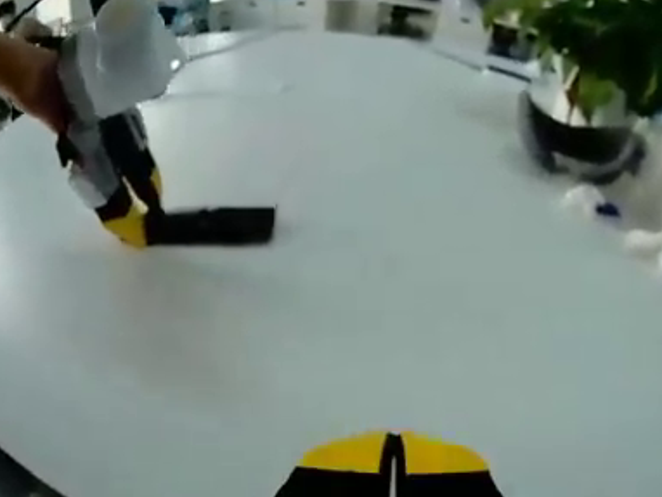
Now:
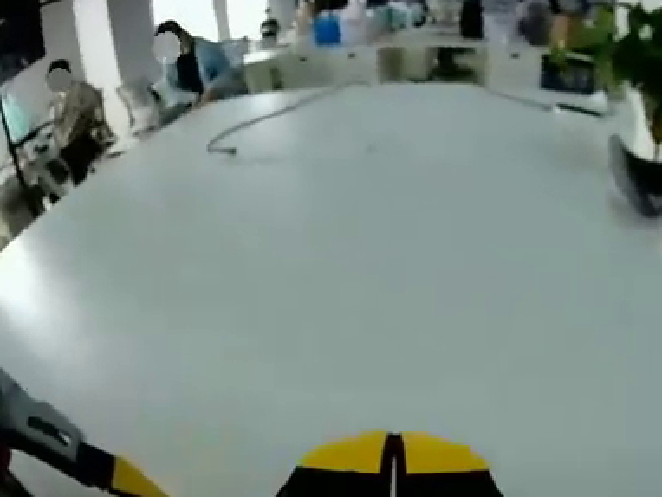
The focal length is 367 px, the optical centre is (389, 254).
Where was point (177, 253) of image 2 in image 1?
hidden
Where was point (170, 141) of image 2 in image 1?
hidden
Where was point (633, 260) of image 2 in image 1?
[525, 207]
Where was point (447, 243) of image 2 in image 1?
[342, 174]
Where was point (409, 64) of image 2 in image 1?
[360, 18]
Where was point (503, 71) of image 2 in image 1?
[450, 34]
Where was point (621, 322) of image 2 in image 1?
[499, 258]
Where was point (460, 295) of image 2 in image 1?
[343, 218]
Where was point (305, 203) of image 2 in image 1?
[221, 134]
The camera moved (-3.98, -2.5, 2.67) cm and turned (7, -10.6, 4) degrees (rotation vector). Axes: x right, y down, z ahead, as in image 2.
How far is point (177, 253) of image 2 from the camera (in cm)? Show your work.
Match in image 1: hidden, so can't triangulate
Depth by eye ≈ 37.7 cm
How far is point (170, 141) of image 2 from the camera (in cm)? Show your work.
Match in image 1: hidden, so can't triangulate
Depth by eye ≈ 79.6 cm
